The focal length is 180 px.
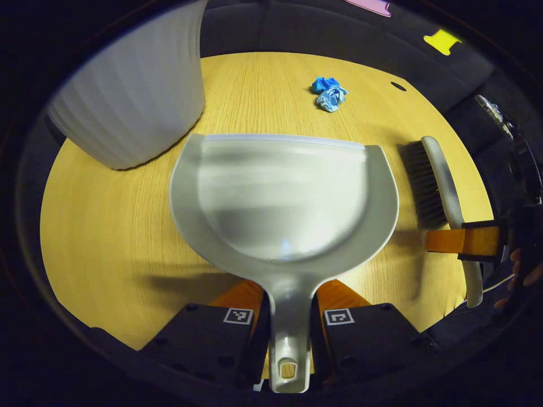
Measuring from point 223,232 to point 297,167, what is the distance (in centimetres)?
9.6

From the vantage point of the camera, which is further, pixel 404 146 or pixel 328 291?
pixel 404 146

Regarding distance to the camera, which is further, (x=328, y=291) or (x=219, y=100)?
(x=219, y=100)

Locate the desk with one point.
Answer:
[113,237]

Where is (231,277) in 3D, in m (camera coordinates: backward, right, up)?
(-0.148, -0.037, -0.075)

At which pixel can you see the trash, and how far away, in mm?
(329, 94), 208 mm

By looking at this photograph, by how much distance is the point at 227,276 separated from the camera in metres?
0.148

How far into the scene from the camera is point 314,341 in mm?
61

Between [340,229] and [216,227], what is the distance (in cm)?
11.1

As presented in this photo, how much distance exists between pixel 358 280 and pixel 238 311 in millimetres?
133

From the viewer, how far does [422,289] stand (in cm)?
14.6

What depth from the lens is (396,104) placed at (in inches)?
10.34

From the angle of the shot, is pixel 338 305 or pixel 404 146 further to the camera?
pixel 404 146

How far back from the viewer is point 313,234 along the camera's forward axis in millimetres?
153

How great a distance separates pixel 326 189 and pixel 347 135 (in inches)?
4.34

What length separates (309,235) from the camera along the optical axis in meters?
0.152

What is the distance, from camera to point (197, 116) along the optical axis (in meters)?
0.195

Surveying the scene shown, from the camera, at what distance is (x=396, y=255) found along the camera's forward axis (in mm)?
162

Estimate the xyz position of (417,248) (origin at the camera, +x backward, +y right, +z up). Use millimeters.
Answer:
(-165, 181, -64)

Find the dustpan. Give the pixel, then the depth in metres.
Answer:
(284, 198), 0.161 metres
